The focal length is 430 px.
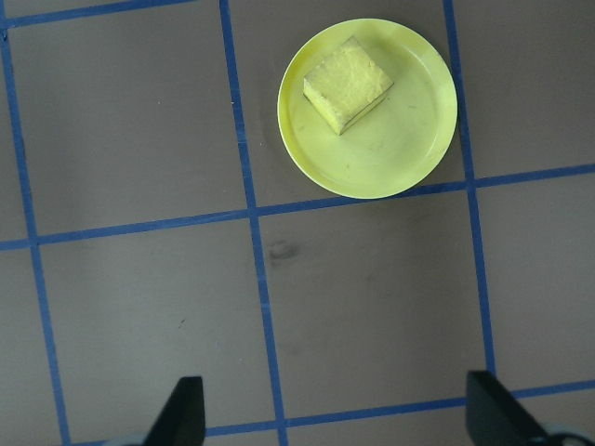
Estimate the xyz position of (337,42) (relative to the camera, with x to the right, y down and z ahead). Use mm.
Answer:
(37, -188, 449)

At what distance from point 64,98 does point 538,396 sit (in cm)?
61.2

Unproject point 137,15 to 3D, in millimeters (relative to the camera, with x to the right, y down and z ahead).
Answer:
(-175, -221, 458)

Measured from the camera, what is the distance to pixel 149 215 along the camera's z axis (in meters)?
0.468

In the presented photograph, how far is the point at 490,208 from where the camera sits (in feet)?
1.522

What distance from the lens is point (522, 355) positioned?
1.546 feet

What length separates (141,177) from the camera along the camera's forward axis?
0.466 m

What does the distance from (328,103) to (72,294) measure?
0.344 meters

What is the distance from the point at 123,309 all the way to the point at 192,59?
0.282 m

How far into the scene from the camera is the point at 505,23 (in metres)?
0.454

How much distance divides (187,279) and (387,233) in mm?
224

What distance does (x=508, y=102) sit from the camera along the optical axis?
1.504 feet

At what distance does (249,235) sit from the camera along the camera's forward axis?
1.536 ft

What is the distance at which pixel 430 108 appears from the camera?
45.5 centimetres

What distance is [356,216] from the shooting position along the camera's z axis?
46.6 centimetres

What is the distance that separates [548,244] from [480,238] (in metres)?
0.074

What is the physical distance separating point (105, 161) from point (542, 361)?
525 mm

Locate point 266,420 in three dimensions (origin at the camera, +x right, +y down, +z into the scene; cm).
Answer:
(-3.9, 22.0, 47.8)
